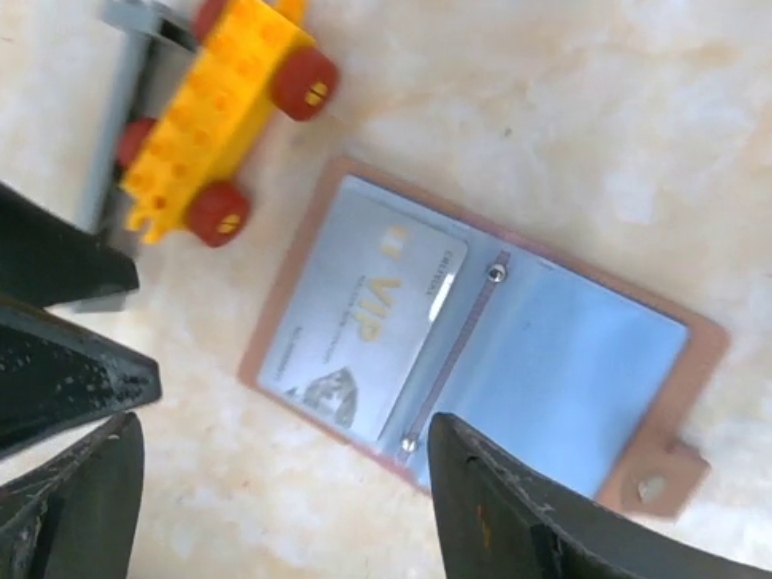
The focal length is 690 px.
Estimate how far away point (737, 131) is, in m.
0.224
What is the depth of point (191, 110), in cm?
28.0
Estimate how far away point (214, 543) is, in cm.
32.0
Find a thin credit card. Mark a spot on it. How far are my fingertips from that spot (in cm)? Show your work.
Where the fingertips would meet: at (285, 425), depth ~ 14.9 cm
Thin credit card: at (381, 269), depth ~ 27.0 cm
Forward = object depth - fingertip depth = 27.0 - 14.9 = 12.1 cm
Right of the fingertips ~ 3.4 cm
Down from the fingertips ~ -4.4 cm
Straight-line distance = sqrt(forward**2 + right**2 + down**2) = sqrt(12.1**2 + 3.4**2 + (-4.4)**2) = 13.3 cm
